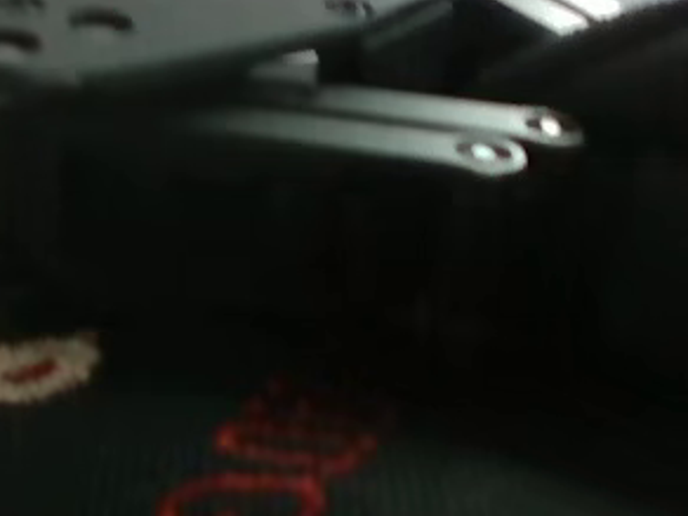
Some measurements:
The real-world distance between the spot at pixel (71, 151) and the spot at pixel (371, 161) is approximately 2.3 cm.
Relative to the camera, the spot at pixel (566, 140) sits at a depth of 11.6 cm.
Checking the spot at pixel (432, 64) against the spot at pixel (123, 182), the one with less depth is the spot at pixel (123, 182).
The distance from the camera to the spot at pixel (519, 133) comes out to 11.5 cm.
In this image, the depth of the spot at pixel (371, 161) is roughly 11.1 cm.
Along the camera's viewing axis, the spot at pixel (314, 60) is 12.2 cm out.
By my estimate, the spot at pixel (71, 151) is 11.3 cm from the camera.
